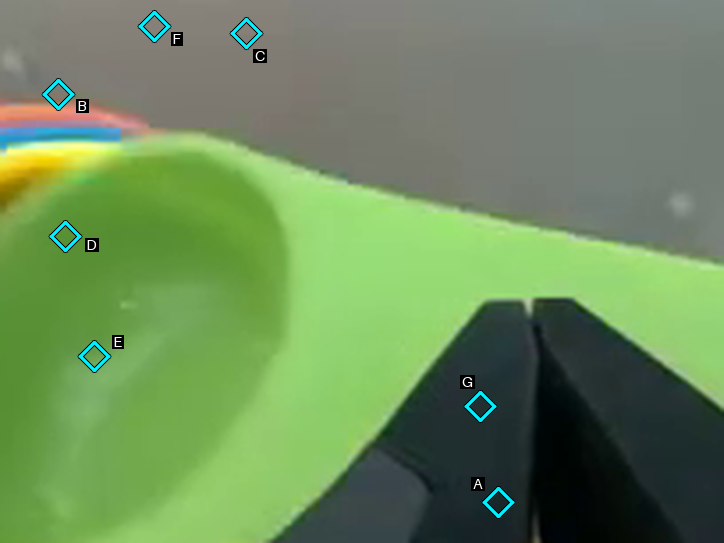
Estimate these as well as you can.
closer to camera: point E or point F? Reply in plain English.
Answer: Point E is closer to the camera.
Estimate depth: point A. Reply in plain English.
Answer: It's roughly 6.8 cm from the lens.
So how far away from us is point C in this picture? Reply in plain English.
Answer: I'd estimate 21.5 cm.
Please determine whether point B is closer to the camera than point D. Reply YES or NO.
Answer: NO
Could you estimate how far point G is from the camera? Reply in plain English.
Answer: The camera is 8.1 cm from point G.
